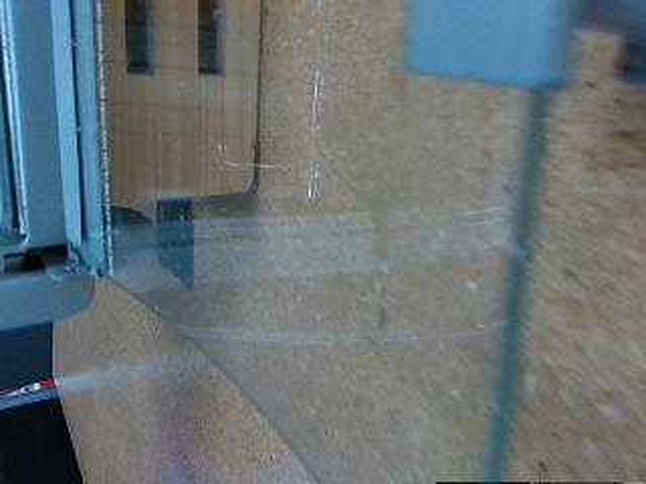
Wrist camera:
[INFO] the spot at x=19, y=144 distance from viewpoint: 19.6 cm
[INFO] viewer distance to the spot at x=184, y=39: 21.3 cm
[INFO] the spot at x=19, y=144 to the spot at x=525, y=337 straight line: 16.2 cm
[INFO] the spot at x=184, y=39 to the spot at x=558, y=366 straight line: 15.9 cm
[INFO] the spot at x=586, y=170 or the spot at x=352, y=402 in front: the spot at x=586, y=170
